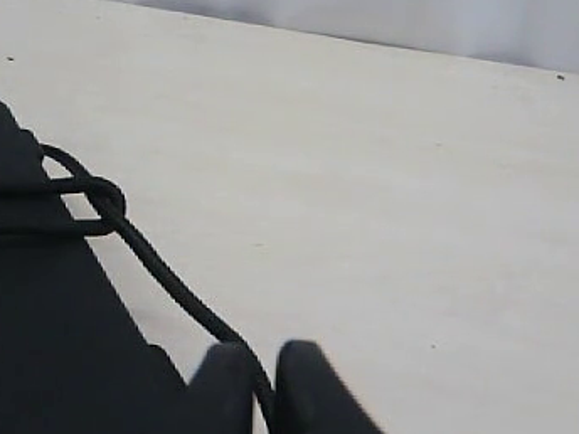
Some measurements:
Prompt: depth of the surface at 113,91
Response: 58.8 cm

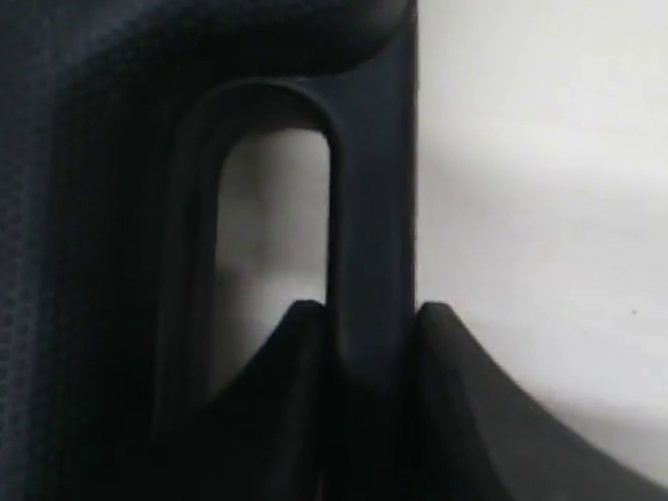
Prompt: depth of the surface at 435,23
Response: 16.0 cm

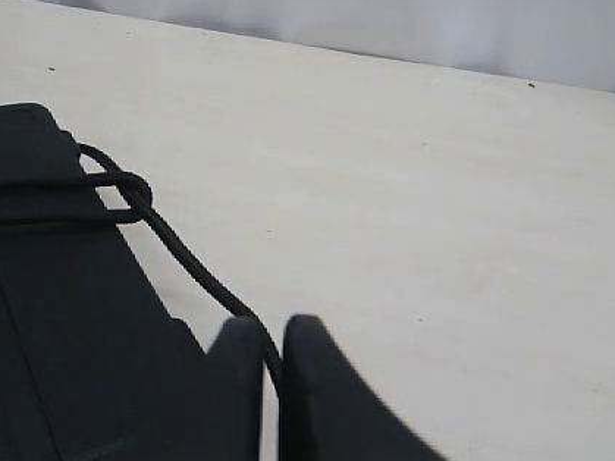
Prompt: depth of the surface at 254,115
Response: 58.5 cm

